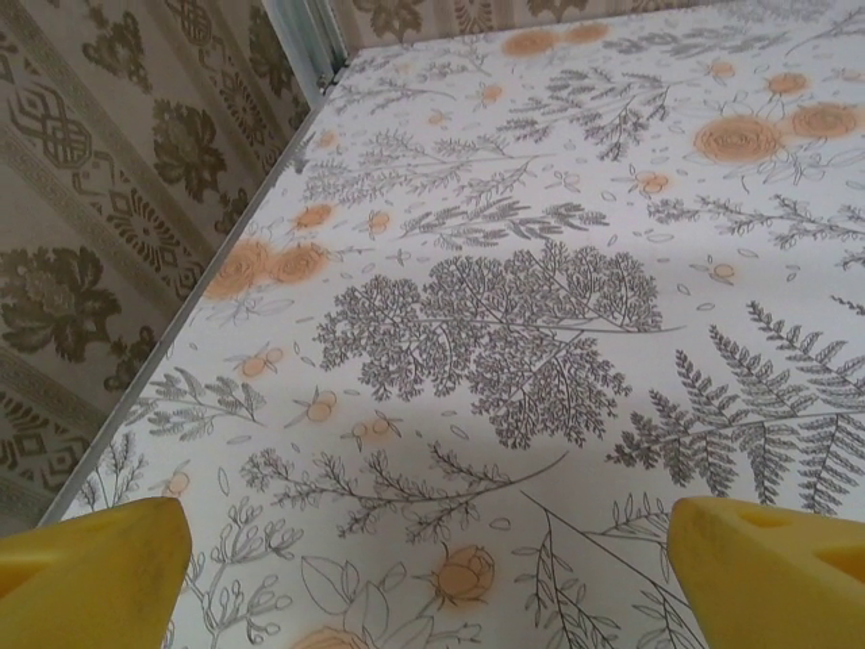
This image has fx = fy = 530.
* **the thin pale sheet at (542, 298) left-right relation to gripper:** Right.
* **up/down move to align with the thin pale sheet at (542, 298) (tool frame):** Down: 0.8 inches.
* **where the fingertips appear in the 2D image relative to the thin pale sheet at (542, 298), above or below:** Below.
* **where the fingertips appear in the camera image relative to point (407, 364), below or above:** Below.
